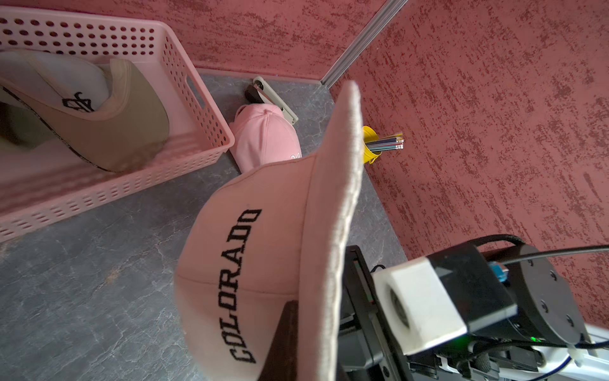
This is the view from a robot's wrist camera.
Q1. How far from the camera would you say the point at (517, 104) is?
A1. 51 centimeters

Q2. Is the point at (432, 150) nearer than 30 centimeters to the camera or not? (yes/no)
A2. no

Q3. Identify whichever of the point at (355, 15) and the point at (526, 297) lies farther from the camera.
A3. the point at (355, 15)

